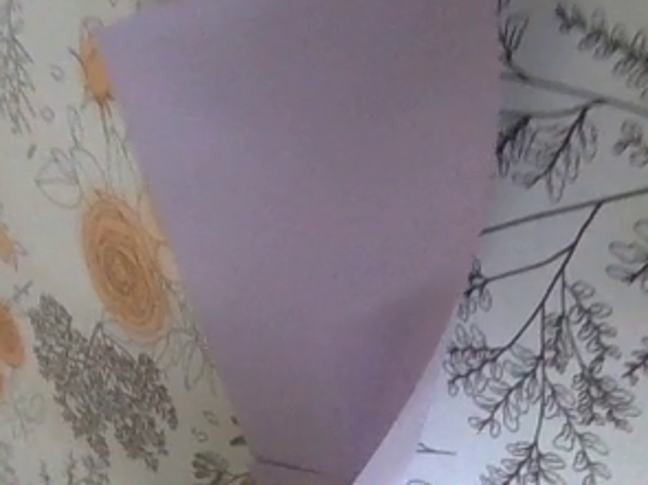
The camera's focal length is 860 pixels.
Input: Quick one: depth of the surface at <457, 387>? Tell me briefly.
Output: In this image, the depth of the surface at <457, 387> is roughly 0.155 meters.
Input: Determine the distance from the surface at <508, 53> to the surface at <34, 84>. Tell me briefly.
Output: The 3D distance between the surface at <508, 53> and the surface at <34, 84> comes to 0.153 meters.
Input: Tell me how far it is between the surface at <75, 453> and the surface at <457, 387>. Tell me briefly.
Output: The real-world distance between the surface at <75, 453> and the surface at <457, 387> is approximately 0.191 meters.
Input: I'm trying to figure out how much farther back the surface at <34, 84> is than the surface at <460, 450>. Any idea? Tell me briefly.
Output: The depth of the surface at <34, 84> exceeds that of the surface at <460, 450> by 0.075 meters.
